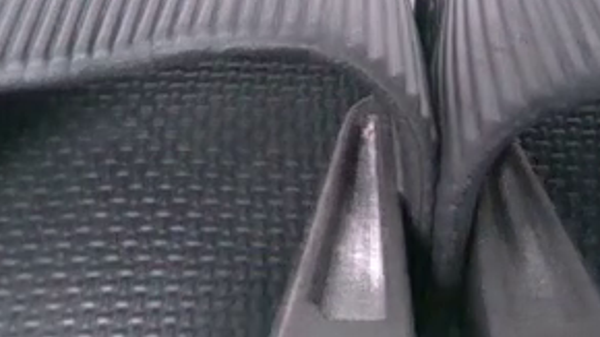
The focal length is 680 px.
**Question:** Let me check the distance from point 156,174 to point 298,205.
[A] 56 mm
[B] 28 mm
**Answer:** [B] 28 mm

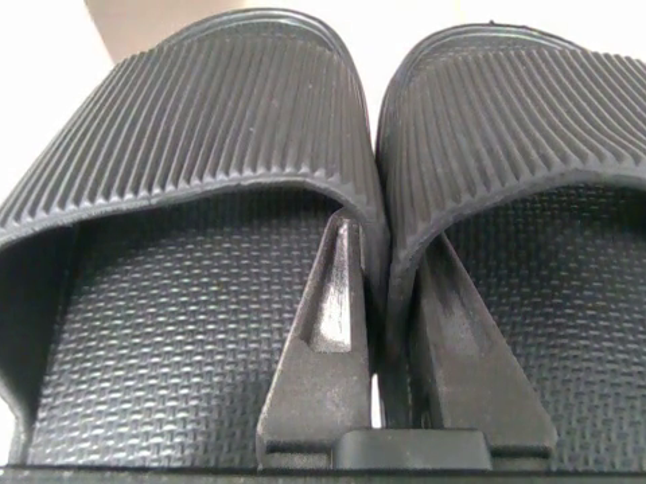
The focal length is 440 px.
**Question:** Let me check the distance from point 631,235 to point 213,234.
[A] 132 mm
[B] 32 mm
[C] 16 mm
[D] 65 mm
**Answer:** [A] 132 mm

